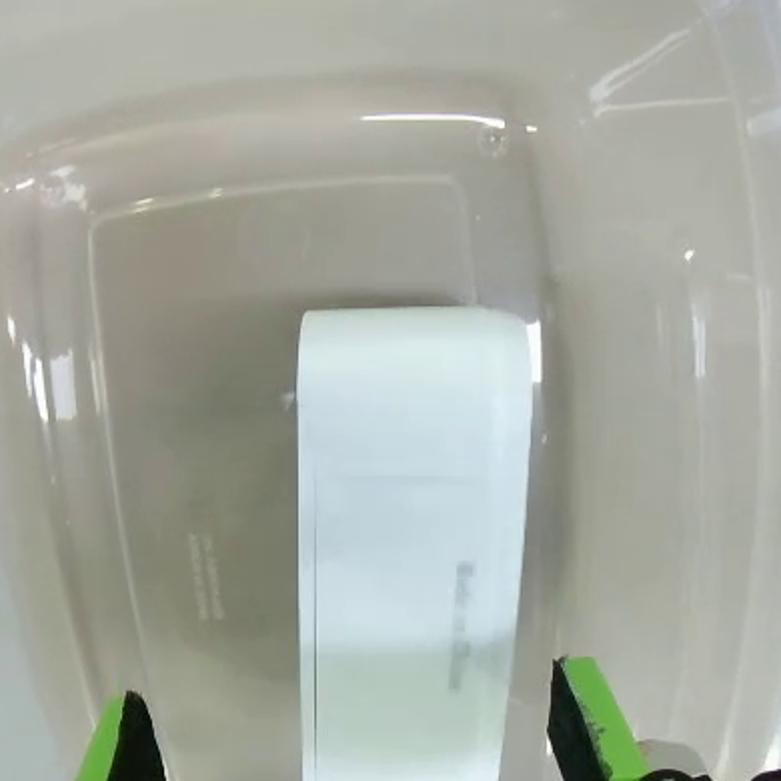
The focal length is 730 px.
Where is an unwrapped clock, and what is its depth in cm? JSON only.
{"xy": [413, 603], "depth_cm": 14.9}
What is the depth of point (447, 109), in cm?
18.5
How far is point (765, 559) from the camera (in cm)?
21.7
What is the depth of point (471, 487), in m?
0.141
